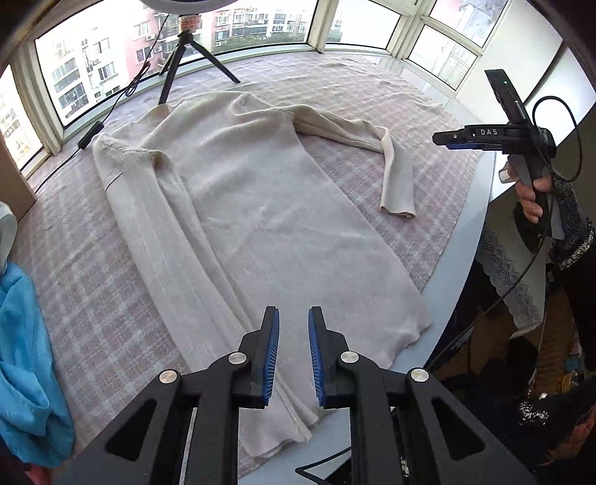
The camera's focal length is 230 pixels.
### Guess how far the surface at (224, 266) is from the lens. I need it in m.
Approximately 0.218 m.

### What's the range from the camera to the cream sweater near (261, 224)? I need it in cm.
Roughly 24.3 cm.

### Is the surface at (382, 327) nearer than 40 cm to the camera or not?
yes

